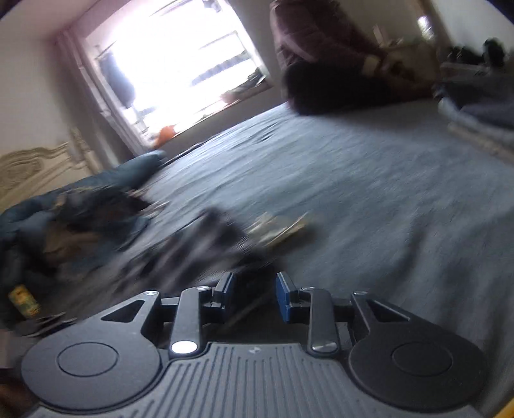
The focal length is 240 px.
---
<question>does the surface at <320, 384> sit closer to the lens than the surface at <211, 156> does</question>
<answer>Yes.</answer>
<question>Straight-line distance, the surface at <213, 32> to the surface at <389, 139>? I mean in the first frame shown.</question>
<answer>Approximately 284.5 cm.</answer>
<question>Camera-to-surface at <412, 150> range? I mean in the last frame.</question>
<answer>Approximately 33.2 cm.</answer>
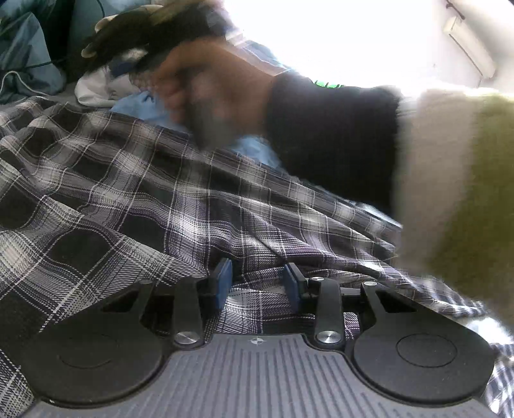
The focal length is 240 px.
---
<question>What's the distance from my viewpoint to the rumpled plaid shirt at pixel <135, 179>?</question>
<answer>Approximately 17.2 cm.</answer>
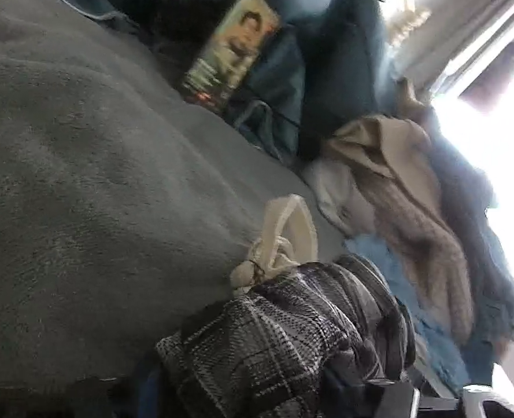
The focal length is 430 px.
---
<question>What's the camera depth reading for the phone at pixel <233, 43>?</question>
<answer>Approximately 45.1 cm.</answer>
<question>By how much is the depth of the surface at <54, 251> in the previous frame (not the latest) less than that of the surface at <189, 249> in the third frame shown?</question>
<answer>10.0 cm.</answer>
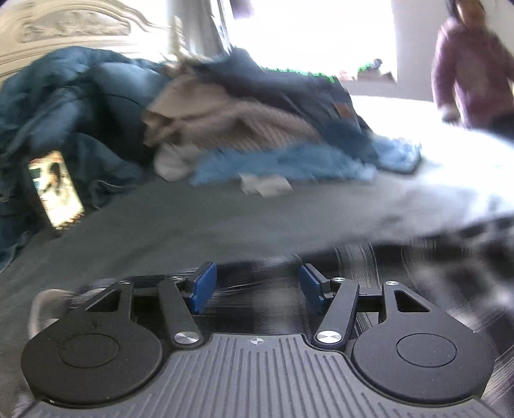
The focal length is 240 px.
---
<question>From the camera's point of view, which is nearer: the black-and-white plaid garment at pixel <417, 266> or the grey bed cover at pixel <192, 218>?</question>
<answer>The black-and-white plaid garment.</answer>
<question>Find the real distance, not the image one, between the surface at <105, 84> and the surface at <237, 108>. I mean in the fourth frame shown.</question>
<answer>Approximately 34.2 cm.</answer>
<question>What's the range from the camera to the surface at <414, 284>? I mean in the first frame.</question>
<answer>Approximately 16.4 cm.</answer>
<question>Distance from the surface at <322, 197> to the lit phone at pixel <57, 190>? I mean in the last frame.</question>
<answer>Approximately 43.8 cm.</answer>
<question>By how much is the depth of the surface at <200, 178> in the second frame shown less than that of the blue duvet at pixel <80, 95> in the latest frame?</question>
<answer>16.6 cm.</answer>
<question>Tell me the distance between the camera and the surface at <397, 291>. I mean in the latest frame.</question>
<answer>Approximately 8.3 cm.</answer>
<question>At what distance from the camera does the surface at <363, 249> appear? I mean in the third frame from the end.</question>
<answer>Approximately 23.8 cm.</answer>
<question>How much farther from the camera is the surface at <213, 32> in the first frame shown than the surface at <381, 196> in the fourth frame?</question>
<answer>191.2 cm.</answer>
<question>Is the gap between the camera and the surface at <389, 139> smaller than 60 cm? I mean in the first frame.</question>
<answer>Yes.</answer>
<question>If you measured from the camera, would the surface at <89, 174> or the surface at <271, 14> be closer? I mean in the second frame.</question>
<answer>The surface at <89, 174>.</answer>
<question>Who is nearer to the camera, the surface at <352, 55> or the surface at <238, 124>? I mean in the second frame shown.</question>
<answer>The surface at <238, 124>.</answer>
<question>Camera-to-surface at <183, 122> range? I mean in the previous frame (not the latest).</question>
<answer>Approximately 33.1 cm.</answer>
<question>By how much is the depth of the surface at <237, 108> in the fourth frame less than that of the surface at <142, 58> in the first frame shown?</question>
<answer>169.4 cm.</answer>
